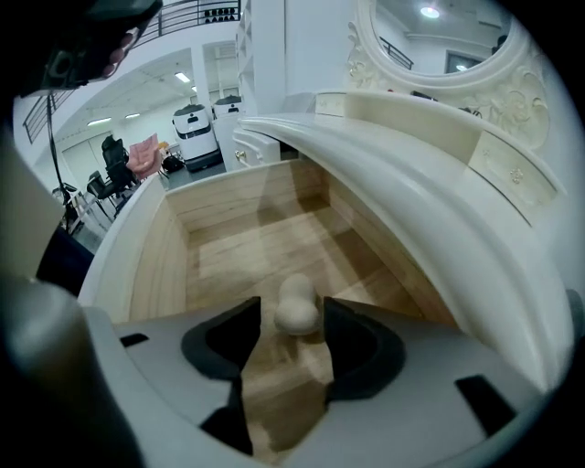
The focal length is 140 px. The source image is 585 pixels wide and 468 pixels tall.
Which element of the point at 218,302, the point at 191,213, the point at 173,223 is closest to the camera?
the point at 218,302

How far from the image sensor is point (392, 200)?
0.182 feet

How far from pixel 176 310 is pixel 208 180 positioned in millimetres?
165

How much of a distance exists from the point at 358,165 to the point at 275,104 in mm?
1281

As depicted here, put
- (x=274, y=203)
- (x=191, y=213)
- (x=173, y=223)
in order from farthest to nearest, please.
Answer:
(x=274, y=203)
(x=191, y=213)
(x=173, y=223)

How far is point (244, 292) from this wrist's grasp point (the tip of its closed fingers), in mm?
63

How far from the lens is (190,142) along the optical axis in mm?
1535

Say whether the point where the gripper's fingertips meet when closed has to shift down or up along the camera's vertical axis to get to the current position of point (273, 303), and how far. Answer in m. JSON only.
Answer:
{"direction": "down", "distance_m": 0.024}

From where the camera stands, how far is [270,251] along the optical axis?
0.183m

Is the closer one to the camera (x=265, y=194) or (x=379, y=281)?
(x=379, y=281)

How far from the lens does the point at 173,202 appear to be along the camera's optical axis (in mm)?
159

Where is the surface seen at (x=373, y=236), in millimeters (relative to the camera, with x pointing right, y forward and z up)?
(114, 176, -5)

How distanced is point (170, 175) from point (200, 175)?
81.4 cm

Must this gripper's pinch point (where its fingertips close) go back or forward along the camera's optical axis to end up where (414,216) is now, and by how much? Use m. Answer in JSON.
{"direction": "back", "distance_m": 0.061}

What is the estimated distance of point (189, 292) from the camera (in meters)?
0.141

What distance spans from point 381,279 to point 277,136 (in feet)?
0.832

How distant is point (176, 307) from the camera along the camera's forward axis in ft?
0.365

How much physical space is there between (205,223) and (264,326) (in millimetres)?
178

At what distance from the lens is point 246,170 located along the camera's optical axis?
7.14 inches

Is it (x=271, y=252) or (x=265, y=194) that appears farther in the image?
(x=265, y=194)

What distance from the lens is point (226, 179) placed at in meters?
0.177

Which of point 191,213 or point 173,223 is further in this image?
point 191,213

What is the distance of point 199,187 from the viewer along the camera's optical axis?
16.7 centimetres

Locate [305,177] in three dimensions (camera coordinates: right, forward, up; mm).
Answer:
(24, 229, 95)

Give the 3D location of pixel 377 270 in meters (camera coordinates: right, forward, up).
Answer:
(0.113, 0.161, -0.050)

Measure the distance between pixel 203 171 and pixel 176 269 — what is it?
2.383m

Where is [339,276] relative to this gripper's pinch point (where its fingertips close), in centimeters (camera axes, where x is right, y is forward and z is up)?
(6.5, 5.2, -0.1)
